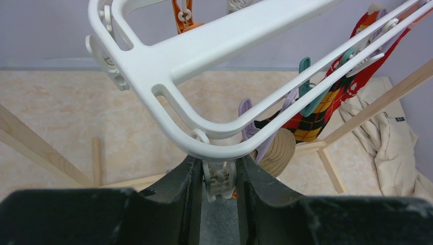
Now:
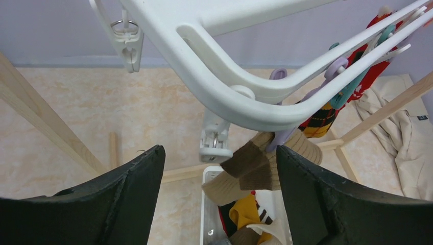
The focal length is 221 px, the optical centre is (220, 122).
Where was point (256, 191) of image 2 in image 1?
hidden
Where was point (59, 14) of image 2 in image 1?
[36, 16]
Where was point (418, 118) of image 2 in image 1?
[396, 119]
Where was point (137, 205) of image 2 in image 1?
on the gripper
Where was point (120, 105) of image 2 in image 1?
[103, 109]
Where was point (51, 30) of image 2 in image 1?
[29, 33]
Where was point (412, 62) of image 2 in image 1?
[391, 65]
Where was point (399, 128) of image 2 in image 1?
[378, 129]
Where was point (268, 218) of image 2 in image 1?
hidden
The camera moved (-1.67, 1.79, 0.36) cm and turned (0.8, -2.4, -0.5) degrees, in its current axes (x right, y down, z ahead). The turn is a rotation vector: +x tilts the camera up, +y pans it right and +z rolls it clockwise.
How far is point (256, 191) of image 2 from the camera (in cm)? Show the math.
In image 1: hidden, so can't triangulate
Depth ~ 53.4 cm
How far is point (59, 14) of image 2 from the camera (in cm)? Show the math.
In image 1: (36, 16)
Lens distortion: small
Corrected for the turn = (36, 16) rotated by (-0.8, 2.4, 0.5) degrees = (53, 22)
Parallax in y = 22 - 14 = 8 px, too small to triangulate
Depth ~ 53.8 cm
